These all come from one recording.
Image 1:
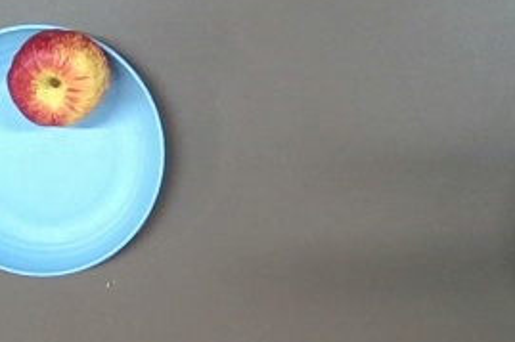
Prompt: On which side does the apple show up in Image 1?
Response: left

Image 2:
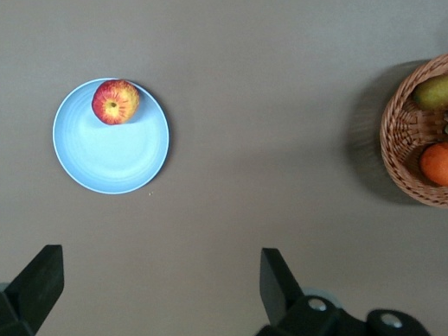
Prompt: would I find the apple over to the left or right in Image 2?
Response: left

